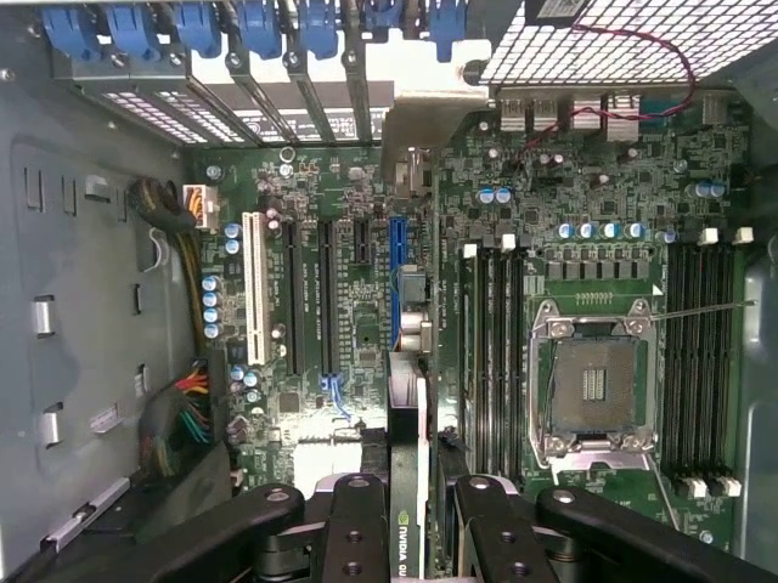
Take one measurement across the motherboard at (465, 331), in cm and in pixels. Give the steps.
Actual size: about 31.3 cm
Endpoints: (207, 334), (737, 328)
Apparent size = sqrt((737 - 207)^2 + (334 - 328)^2) = 530 px
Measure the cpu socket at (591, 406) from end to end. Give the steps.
Actual size: about 8.9 cm
Endpoints: (591, 315), (591, 465)
Apparent size = 465 - 315 = 150 px
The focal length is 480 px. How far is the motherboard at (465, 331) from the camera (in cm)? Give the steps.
Depth = focal length * actual size / apparent size = 480 * 31.3 / 530 = 28.3 cm
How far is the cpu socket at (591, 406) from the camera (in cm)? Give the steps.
Depth = focal length * actual size / apparent size = 480 * 8.9 / 150 = 28.5 cm
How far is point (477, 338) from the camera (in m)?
0.281
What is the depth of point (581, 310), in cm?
28.2
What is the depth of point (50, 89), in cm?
16.4
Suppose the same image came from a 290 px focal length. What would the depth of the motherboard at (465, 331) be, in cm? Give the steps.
Depth = focal length * actual size / apparent size = 290 * 31.3 / 530 = 17.1 cm
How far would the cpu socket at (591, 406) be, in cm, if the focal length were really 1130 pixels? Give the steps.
Depth = focal length * actual size / apparent size = 1130 * 8.9 / 150 = 67.0 cm
